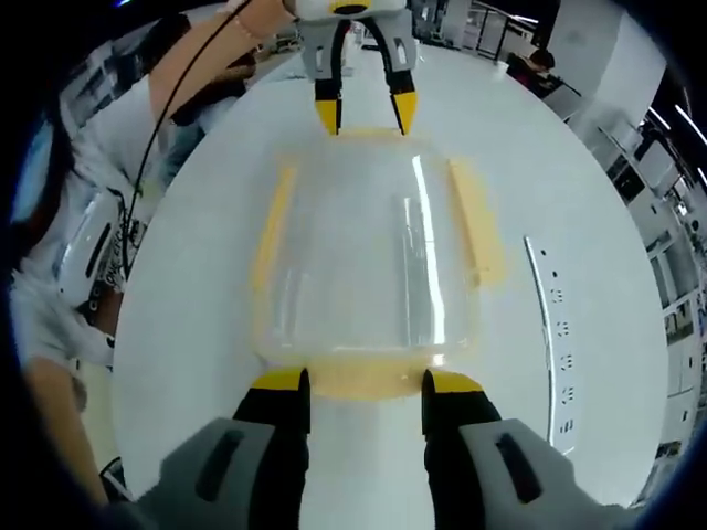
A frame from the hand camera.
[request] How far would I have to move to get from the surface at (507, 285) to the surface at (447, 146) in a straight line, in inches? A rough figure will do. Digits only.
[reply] 10
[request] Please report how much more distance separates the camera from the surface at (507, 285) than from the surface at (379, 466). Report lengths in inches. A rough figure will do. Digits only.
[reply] 3
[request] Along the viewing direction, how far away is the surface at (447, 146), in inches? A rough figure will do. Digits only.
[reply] 14
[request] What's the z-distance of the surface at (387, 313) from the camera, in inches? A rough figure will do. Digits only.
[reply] 8
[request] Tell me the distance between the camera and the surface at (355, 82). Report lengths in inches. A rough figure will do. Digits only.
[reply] 19
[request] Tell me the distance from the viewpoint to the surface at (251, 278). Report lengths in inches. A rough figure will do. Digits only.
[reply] 9
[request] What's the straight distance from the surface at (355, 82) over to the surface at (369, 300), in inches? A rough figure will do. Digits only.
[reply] 23
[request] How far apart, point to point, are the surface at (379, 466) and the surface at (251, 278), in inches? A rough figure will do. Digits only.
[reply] 9
